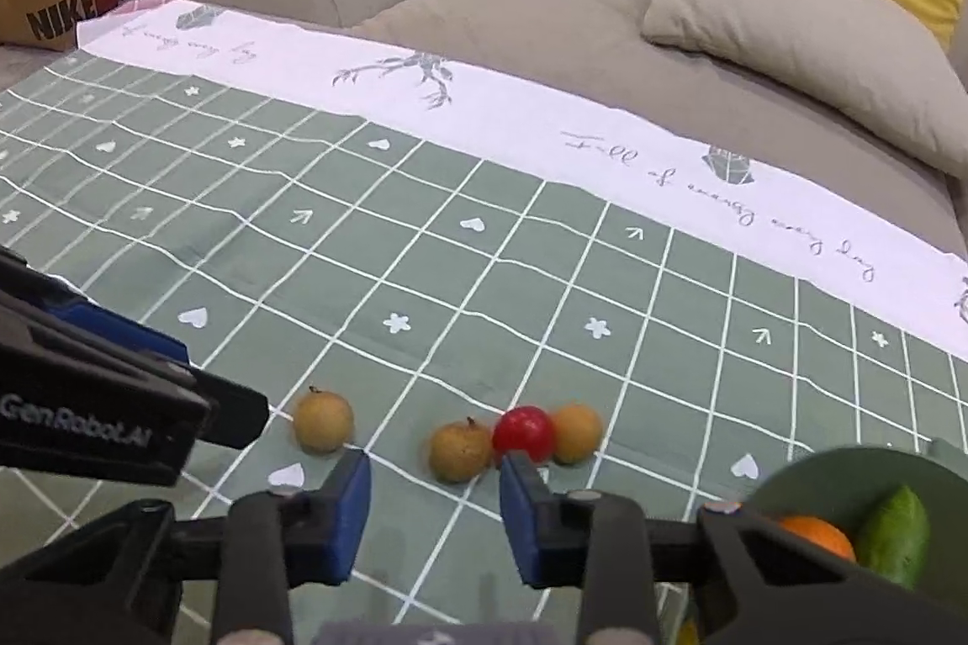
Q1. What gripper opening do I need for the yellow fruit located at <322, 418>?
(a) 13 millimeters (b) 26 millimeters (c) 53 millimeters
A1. b

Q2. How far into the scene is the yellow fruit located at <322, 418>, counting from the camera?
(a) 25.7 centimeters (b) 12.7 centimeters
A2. a

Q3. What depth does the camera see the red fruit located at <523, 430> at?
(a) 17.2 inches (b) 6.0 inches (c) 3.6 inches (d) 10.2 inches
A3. d

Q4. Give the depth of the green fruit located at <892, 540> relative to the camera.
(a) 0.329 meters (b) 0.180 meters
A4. b

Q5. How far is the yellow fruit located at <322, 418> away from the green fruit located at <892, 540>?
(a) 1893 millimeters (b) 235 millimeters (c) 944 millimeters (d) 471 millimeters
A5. b

